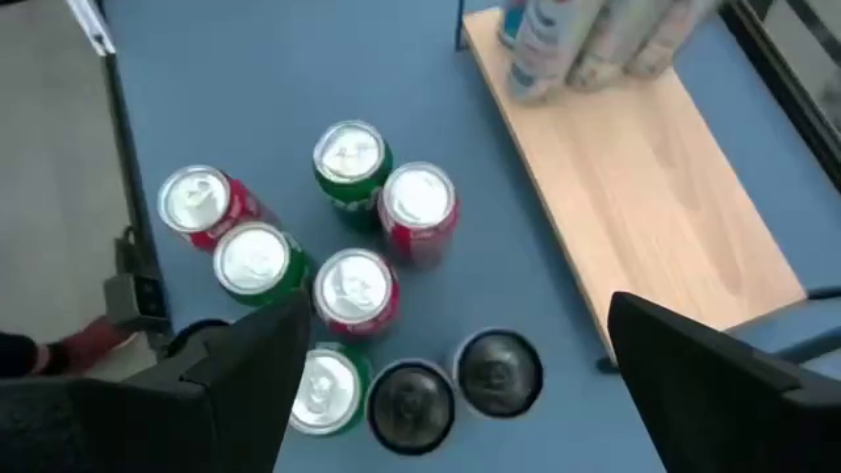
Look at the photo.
If a right-to-left scan line sweeps across the photo, does it pass the gripper after or before the green Sprite can near (x=329, y=409)?
[A] before
[B] after
Answer: [A]
If the white can near (x=559, y=20) were dragged vertically to the bottom of the photo, would the bottom-left quarter contain it?
[A] no
[B] yes
Answer: [A]
If the white can near (x=559, y=20) were pushed sideways toward the image's nearest edge, would it go right or left?
[A] right
[B] left
Answer: [A]
Discarding the one that sits lower in the picture, which of the green Sprite can near (x=329, y=409) or the white can near (x=559, y=20) is kept?
[A] the white can
[B] the green Sprite can
Answer: [A]
